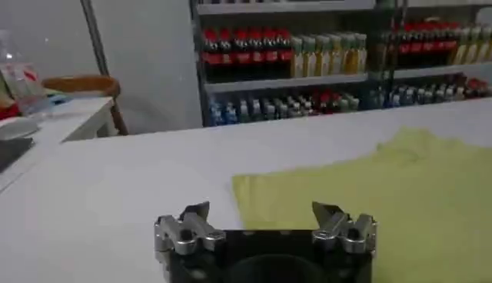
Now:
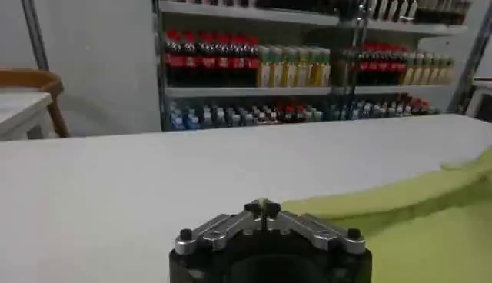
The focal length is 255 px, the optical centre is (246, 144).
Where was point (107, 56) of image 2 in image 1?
[154, 58]
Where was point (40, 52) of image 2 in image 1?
[101, 60]
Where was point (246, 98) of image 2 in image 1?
[281, 89]
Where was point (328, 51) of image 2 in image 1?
[364, 36]
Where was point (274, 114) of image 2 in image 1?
[308, 104]
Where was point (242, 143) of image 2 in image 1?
[267, 135]
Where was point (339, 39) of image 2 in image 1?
[376, 23]
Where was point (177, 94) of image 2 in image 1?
[216, 90]
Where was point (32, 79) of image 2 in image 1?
[96, 84]
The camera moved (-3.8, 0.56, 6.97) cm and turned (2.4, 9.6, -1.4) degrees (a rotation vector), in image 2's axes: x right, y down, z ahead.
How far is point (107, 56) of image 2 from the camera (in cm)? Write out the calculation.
Same point in image 1: (154, 58)
Lens distortion: small
Without the rotation = (154, 58) rotated by (-2.4, -9.6, 1.4) degrees = (106, 61)
Parallax in y = 61 - 56 = 5 px, too small to triangulate
Estimated depth: about 152.5 cm
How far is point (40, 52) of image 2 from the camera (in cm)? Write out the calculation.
Same point in image 1: (101, 60)
Lens distortion: small
Without the rotation = (101, 60) rotated by (-2.4, -9.6, 1.4) degrees = (43, 58)
Parallax in y = 58 - 52 = 6 px, too small to triangulate
Estimated depth: about 141.8 cm
